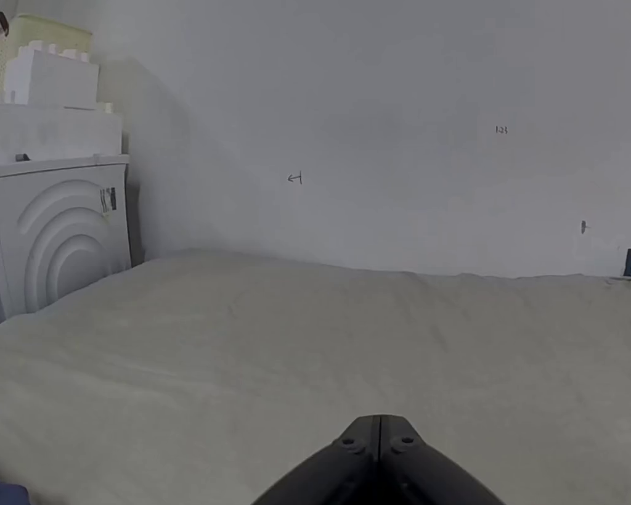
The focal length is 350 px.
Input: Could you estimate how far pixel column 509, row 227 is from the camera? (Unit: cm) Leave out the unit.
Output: 100.2
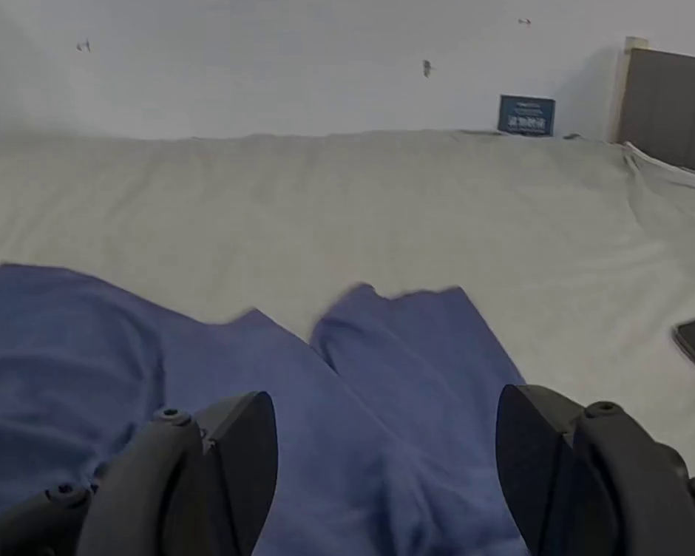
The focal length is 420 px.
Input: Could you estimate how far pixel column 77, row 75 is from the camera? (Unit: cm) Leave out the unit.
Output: 96.9
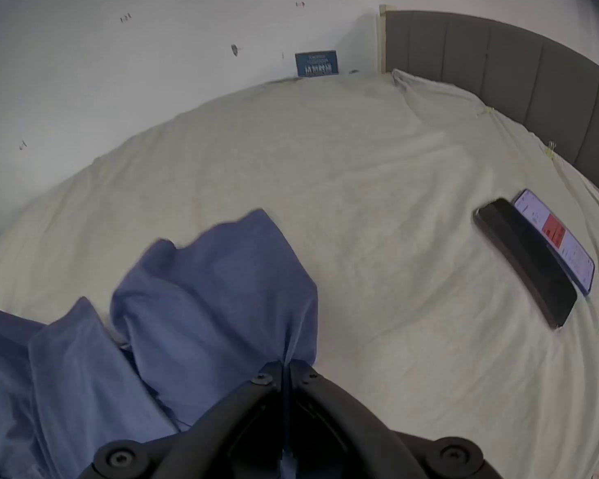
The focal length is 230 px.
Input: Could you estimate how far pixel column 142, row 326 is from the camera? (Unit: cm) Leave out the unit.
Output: 15.0
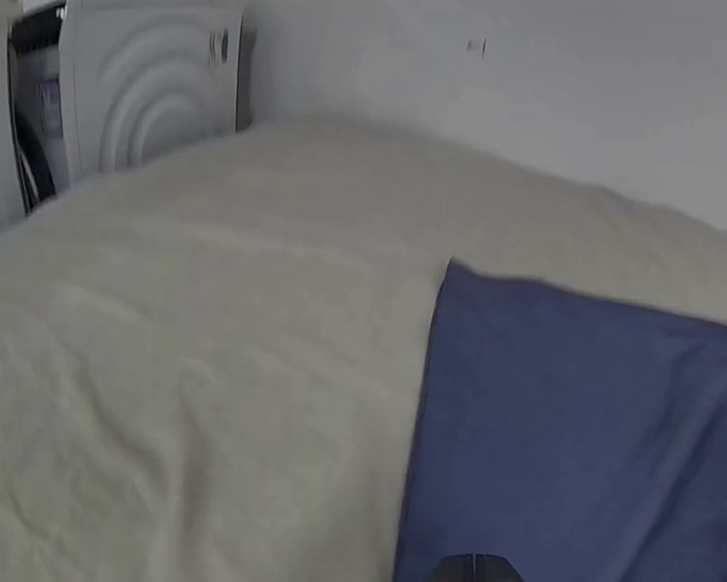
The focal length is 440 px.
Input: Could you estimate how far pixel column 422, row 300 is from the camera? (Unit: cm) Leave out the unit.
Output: 39.7
